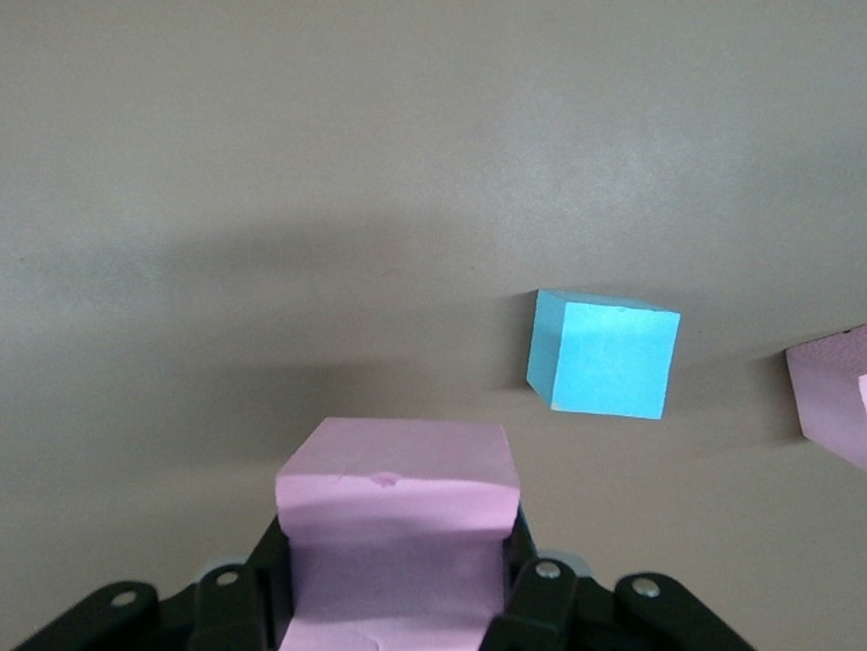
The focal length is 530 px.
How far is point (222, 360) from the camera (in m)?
0.328
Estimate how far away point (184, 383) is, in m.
0.330
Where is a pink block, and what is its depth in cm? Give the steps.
Position in the image: (398, 509)
Endpoints: (287, 535), (507, 535)
Size in pixels = 507 - 287 = 220 px
Physical size: about 5.6 cm
Depth = focal length * physical size / size in pixels = 530 * 5.6 / 220 = 13.5 cm
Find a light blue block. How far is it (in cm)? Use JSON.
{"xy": [600, 349], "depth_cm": 27.3}
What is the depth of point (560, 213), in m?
0.318
